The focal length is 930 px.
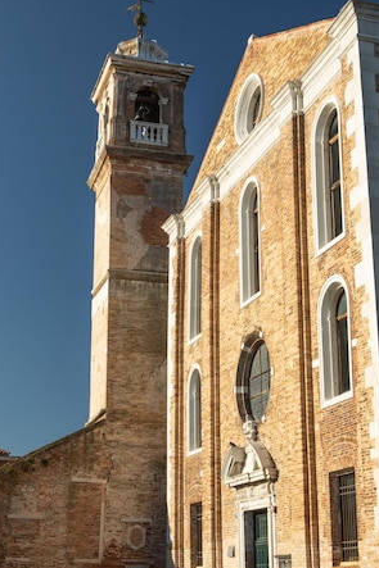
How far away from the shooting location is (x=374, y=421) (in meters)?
14.7

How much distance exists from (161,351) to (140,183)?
221 inches

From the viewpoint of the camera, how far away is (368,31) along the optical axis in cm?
1690

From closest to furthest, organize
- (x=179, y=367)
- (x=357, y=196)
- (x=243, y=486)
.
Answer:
(x=357, y=196), (x=243, y=486), (x=179, y=367)

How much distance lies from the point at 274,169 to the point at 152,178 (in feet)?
34.0

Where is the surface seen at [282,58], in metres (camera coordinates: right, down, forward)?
(2.10, -5.12, 21.06)

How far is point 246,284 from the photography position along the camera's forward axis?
2118cm

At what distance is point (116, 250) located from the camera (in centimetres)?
2901

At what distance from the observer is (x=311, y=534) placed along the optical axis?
16.6 m

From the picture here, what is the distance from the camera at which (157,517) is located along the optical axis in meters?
26.2

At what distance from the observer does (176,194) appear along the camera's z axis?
3011 centimetres

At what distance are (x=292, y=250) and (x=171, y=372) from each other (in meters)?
7.75

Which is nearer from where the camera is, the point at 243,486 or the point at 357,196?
the point at 357,196

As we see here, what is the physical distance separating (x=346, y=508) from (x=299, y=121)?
7.89 metres

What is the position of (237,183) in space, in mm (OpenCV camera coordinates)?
(1146, -2414, 22350)

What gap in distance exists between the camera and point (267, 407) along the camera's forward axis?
1920cm

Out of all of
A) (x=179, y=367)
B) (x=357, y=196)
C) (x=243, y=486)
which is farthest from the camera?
(x=179, y=367)

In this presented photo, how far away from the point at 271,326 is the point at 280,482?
330 centimetres

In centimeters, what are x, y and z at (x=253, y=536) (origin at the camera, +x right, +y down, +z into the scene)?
(135, 533, 1941)

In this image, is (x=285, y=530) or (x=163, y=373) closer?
(x=285, y=530)

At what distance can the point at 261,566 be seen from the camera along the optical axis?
18879 millimetres

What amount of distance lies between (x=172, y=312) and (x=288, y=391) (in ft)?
26.6
